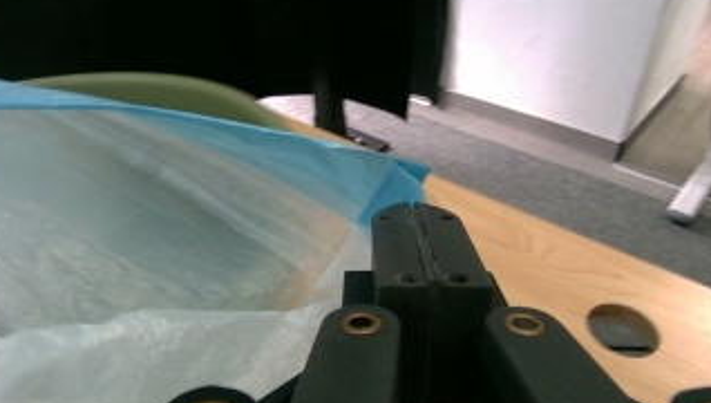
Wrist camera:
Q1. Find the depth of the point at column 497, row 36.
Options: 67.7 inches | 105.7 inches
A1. 67.7 inches

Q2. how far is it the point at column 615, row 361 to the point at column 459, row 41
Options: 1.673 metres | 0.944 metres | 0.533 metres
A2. 1.673 metres

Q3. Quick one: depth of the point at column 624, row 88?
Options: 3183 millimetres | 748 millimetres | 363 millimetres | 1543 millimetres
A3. 1543 millimetres

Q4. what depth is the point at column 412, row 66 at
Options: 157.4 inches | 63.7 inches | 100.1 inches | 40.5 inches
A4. 63.7 inches

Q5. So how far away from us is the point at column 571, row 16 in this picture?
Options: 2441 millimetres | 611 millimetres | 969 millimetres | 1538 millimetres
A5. 1538 millimetres

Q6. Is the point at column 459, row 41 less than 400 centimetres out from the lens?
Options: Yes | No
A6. Yes

